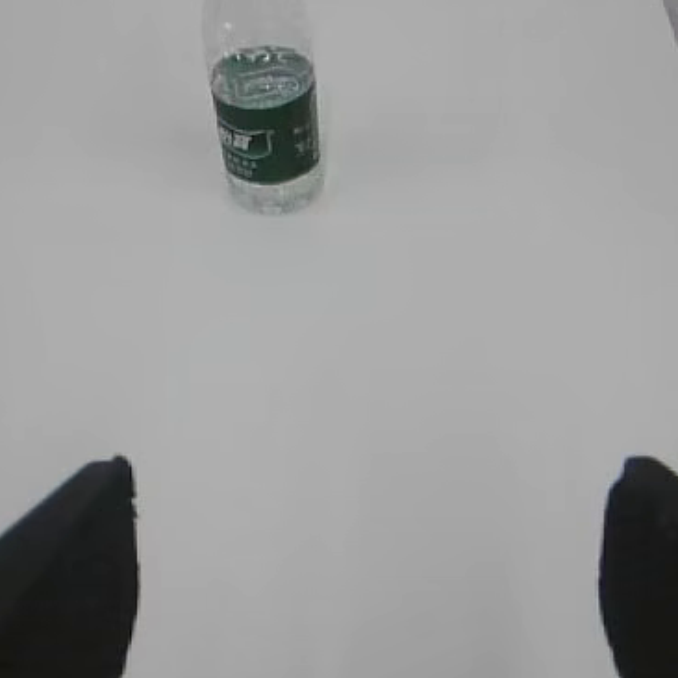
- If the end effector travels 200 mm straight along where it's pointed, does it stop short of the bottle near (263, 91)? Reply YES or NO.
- YES
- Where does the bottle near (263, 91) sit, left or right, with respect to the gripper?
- left
